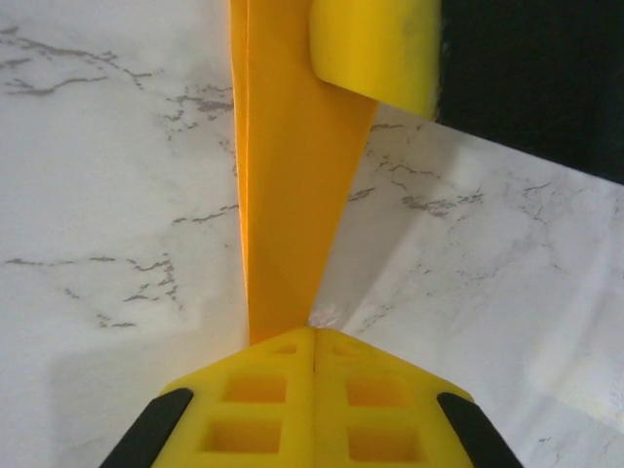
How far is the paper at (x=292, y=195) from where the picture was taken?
Roughly 8.3 centimetres.
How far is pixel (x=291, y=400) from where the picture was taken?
Roughly 6.1 centimetres.
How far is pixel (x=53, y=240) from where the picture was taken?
Roughly 6.7 centimetres.
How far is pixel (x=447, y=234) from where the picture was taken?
Roughly 10.9 centimetres.
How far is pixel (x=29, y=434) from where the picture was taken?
Roughly 7.0 centimetres.
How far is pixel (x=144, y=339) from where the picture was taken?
Roughly 7.6 centimetres.
